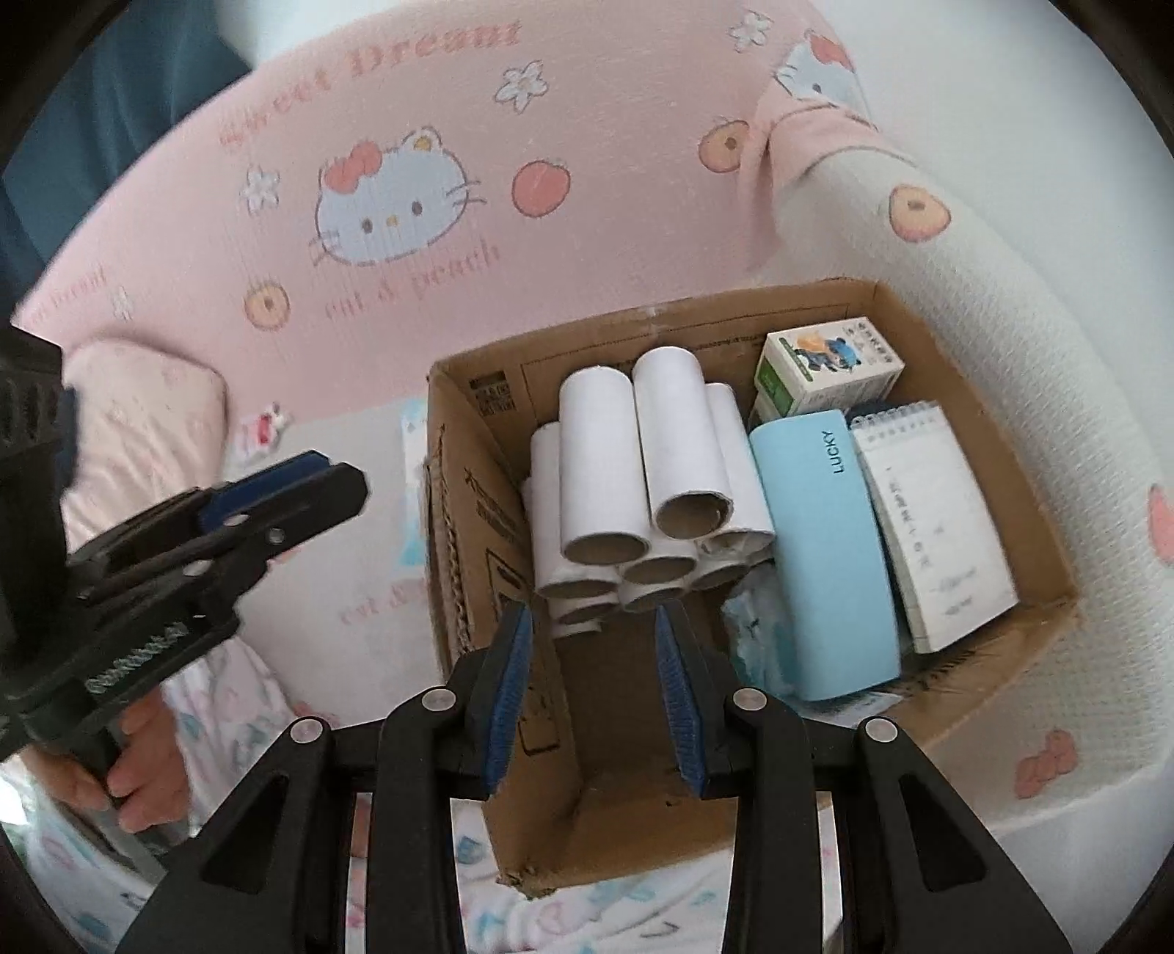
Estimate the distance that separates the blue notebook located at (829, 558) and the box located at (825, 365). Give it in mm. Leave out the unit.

106

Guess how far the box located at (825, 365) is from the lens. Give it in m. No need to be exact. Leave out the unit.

0.22

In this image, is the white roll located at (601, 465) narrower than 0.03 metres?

No

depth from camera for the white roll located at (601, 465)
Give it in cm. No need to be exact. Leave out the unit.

22

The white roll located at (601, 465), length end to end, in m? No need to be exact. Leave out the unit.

0.11

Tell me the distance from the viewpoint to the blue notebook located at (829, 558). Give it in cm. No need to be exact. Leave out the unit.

21

